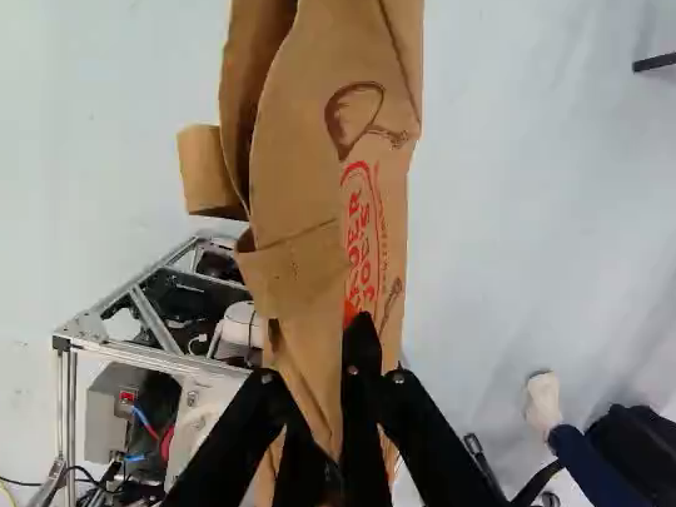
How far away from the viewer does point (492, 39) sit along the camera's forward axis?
2.552ft

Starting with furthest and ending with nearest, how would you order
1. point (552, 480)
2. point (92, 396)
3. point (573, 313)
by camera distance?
point (552, 480) → point (573, 313) → point (92, 396)

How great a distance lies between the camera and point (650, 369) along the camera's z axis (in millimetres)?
1191

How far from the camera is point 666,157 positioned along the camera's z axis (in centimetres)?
90.6

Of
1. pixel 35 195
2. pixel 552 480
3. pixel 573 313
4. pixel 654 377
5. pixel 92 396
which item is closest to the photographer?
pixel 92 396

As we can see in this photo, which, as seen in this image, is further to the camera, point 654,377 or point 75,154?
point 654,377

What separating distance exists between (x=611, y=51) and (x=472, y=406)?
1.243 m

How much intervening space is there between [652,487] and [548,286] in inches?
31.11

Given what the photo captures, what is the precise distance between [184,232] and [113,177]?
0.801ft

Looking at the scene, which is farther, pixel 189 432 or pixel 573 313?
pixel 573 313

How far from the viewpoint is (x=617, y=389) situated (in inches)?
47.94

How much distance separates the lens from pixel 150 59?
75.2 centimetres

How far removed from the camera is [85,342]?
38.2 centimetres

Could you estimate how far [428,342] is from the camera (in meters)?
1.091

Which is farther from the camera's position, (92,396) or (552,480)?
(552,480)

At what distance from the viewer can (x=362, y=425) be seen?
10.6 cm

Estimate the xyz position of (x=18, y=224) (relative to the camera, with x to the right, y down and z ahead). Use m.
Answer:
(-0.968, -0.087, 0.864)

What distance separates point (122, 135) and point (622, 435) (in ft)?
6.669

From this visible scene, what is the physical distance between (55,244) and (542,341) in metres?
1.675

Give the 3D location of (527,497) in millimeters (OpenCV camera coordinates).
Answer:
(793, 1022, 1249)

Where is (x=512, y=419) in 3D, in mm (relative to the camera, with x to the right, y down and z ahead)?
(719, 686, 1243)

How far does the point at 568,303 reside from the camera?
1064 mm

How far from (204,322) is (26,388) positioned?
1.086 metres
